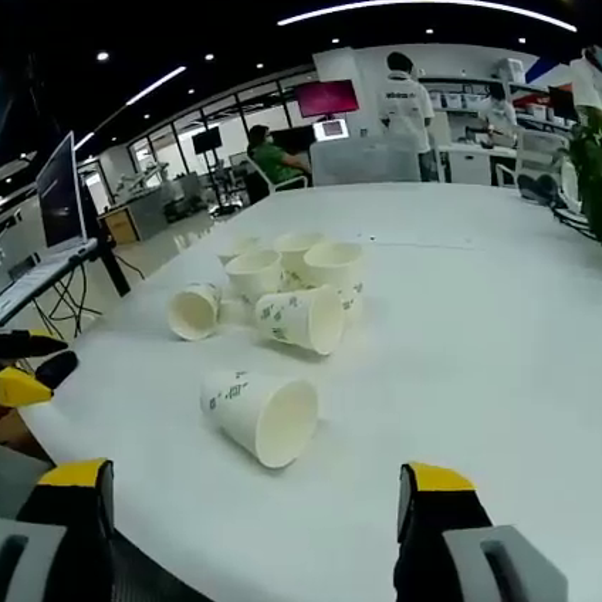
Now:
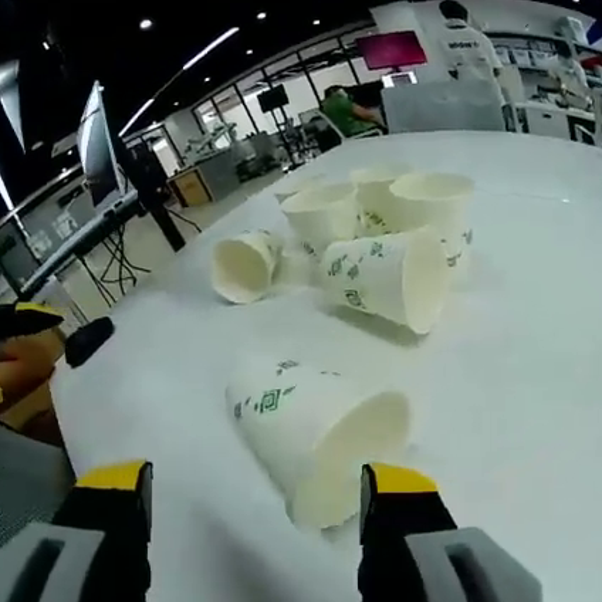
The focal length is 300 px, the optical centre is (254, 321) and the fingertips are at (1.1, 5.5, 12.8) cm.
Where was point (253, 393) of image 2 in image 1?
[223, 389]
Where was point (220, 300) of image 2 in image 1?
[175, 338]
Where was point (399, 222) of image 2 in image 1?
[310, 279]
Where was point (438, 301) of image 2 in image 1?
[336, 333]
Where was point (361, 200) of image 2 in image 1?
[283, 265]
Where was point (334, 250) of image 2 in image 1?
[264, 301]
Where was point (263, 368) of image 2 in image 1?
[224, 377]
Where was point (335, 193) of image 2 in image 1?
[265, 260]
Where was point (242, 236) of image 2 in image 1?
[193, 288]
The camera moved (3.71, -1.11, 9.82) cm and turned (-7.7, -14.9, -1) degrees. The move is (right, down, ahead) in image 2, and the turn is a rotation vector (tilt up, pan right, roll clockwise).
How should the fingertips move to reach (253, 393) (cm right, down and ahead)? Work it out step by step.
Match in image 1: (223, 389)
Lens distortion: small
With the camera's turn undone = (223, 389) rotated by (7.7, 14.9, 1) degrees = (301, 348)
Shift in x = 301 − 253 = 48 px
Pixels from centre = 301 − 254 = 47 px
Depth = (focal length × move right − pixels from centre × move ahead) / shift = (300 × 3.71 − 47 × 9.82) / 48 = (1113 − 461.54) / 48 = 651.46 / 48 = 13.6 cm
Right of the camera = (x − centre x) × depth / focal length = (253 − 254) × 13.6 / 300 = 0.0 cm
Down from the camera = (y − centre y) × depth / focal length = (393 − 321) × 13.6 / 300 = 3.3 cm
From the fingertips = (right, down, depth) − fingertips = (0.0, 3.3, 13.6) − (1.1, 5.5, 12.8) = (-1.1, -2.2, 0.8) cm
Between the fingers? no
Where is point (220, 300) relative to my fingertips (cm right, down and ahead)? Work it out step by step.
Match in image 1: (175, 338)
Lens distortion: too large to triangulate
Estimated depth ≈ 35.5 cm
Right of the camera = (x − centre x) × depth / focal length = (220 − 254) × 35.5 / 300 = -4.0 cm
Down from the camera = (y − centre y) × depth / focal length = (300 − 321) × 35.5 / 300 = -2.5 cm
From the fingertips = (right, down, depth) − fingertips = (-4.0, -2.5, 35.5) − (1.1, 5.5, 12.8) = (-5.1, -8.0, 22.7) cm
Between the fingers? no
